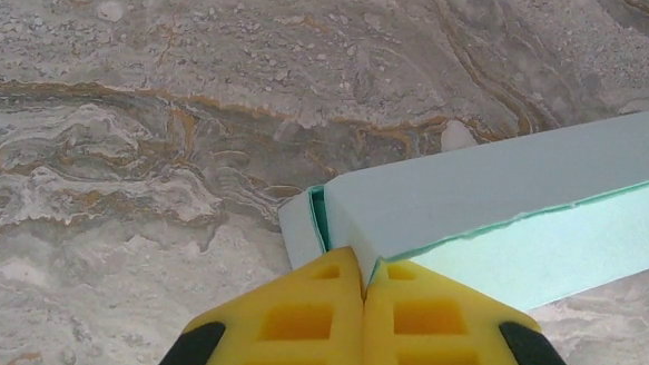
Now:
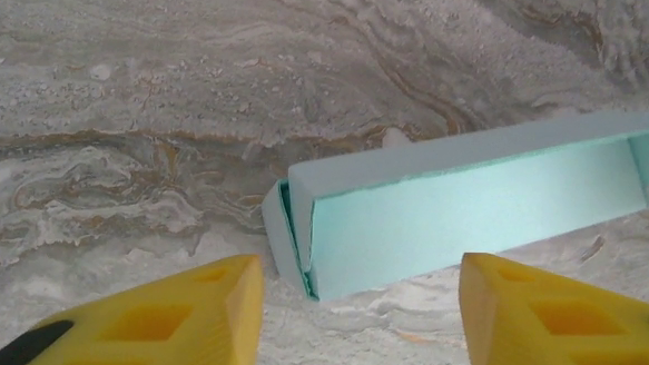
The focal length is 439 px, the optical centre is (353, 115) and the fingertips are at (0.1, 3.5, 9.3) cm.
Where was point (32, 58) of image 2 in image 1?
out of view
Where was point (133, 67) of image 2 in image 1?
[150, 9]
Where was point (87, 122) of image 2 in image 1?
[89, 73]
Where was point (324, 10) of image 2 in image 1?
out of view
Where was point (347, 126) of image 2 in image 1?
[402, 112]
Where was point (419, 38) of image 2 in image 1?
[498, 13]
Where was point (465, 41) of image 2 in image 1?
[552, 24]
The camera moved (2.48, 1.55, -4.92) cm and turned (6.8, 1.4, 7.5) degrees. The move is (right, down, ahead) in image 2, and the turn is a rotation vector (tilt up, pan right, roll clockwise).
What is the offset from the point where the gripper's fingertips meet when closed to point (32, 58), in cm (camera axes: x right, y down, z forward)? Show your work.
Match in image 1: out of view, so can't triangulate
Depth ≈ 24.3 cm
Right of the camera ≈ -18.1 cm
Down from the camera ≈ -3.2 cm
From the fingertips = (right, down, depth) - fingertips = (-18.1, -3.2, 24.3) - (0.1, 3.5, 9.3) = (-18.2, -6.7, 15.0) cm
Between the fingers? no
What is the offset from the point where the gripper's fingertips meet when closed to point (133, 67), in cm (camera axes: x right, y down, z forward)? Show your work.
Match in image 1: (150, 9)
Lens distortion: small
Corrected for the turn = (150, 9) rotated by (-6.8, -1.4, -7.5) degrees = (132, 89)
Shift in y = 89 - 67 = 22 px
Pixels from centre = 89 - 115 = -26 px
Depth = (focal length * move down - pixels from centre * move ahead) / shift = (439 * 1.55 - (-26) * (-4.92)) / 22 = (680.45 - 127.92) / 22 = 552.53 / 22 = 25.1 cm
Right of the camera ≈ -12.8 cm
Down from the camera ≈ -2.8 cm
From the fingertips = (right, down, depth) - fingertips = (-12.8, -2.8, 25.1) - (0.1, 3.5, 9.3) = (-12.9, -6.3, 15.8) cm
Between the fingers? no
